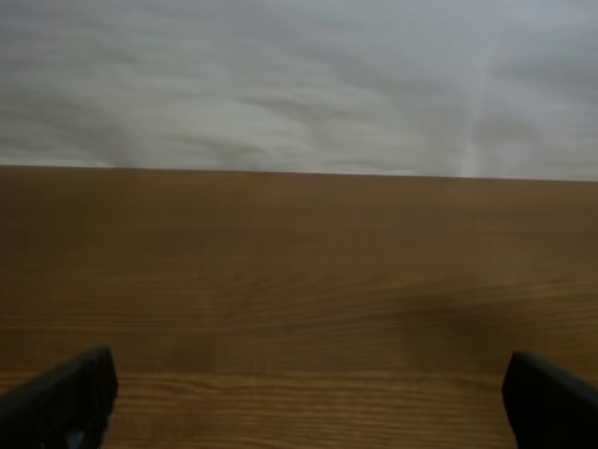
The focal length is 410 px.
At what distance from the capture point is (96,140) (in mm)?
612

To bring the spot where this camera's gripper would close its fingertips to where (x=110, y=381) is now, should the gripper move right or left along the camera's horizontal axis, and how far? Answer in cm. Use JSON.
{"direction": "left", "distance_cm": 4.8}

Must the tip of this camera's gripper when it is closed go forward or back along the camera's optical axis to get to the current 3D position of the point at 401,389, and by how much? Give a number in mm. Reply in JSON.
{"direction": "forward", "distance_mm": 201}

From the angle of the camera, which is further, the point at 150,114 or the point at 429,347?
the point at 150,114

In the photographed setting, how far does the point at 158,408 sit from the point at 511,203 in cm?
51.8

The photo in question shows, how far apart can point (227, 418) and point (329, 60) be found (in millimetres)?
469

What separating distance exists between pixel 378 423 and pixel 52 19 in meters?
0.607

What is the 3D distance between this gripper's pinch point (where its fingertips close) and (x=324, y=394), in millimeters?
216

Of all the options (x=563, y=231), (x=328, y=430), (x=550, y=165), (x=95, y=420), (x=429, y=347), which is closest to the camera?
(x=95, y=420)

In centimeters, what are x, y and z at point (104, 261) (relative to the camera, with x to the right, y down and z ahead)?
(-20.5, 3.9, 42.8)

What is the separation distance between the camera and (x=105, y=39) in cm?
54.2

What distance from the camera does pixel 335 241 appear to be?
0.474 metres

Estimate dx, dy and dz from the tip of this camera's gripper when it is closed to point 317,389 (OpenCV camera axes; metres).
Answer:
(0.012, 0.086, 0.200)

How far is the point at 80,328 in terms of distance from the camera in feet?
1.130

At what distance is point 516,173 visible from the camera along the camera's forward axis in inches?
25.43

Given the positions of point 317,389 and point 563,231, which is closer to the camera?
point 317,389

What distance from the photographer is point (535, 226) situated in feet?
1.693

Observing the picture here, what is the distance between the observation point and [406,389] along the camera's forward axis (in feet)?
0.976

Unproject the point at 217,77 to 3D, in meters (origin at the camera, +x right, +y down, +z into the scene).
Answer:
(-0.115, -0.207, 0.571)

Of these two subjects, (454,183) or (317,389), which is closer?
(317,389)

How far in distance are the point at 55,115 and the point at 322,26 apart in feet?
1.327

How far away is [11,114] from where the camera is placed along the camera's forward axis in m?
0.590

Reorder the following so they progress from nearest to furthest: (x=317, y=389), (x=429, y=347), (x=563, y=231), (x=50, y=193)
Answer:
(x=317, y=389) → (x=429, y=347) → (x=563, y=231) → (x=50, y=193)

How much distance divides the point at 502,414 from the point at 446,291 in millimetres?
136

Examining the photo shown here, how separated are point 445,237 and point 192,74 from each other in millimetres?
406

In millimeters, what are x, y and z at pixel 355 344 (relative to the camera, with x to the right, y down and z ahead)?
(47, 100, 335)

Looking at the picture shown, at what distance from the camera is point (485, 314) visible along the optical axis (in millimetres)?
369
